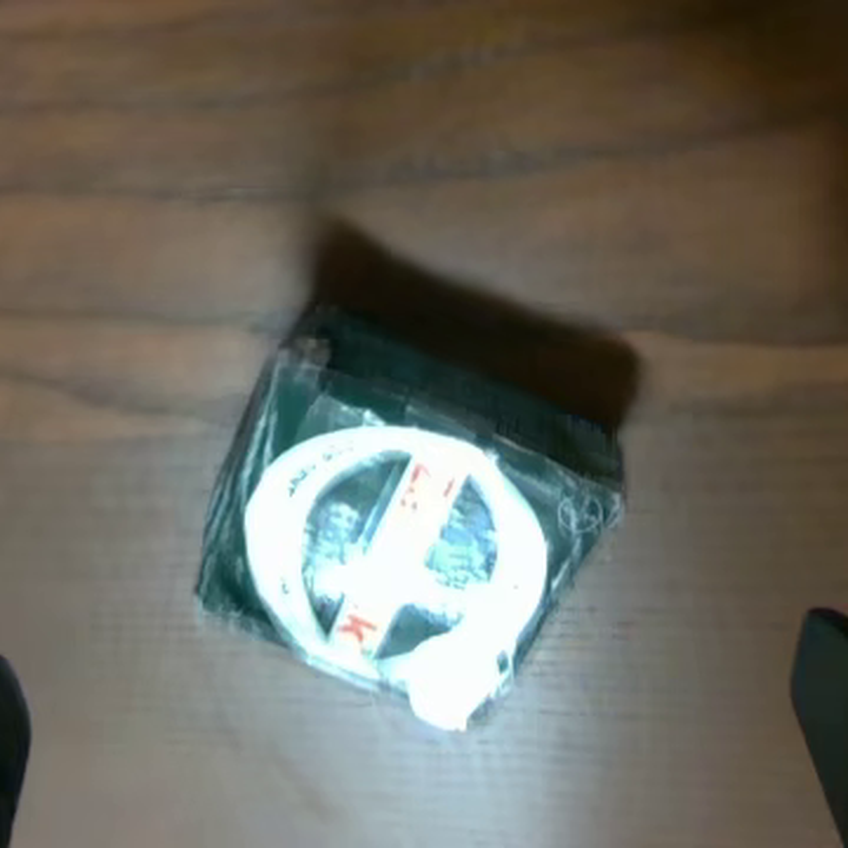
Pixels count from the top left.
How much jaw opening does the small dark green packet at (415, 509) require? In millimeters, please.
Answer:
about 64mm
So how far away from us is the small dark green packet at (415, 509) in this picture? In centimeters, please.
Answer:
about 13.3cm
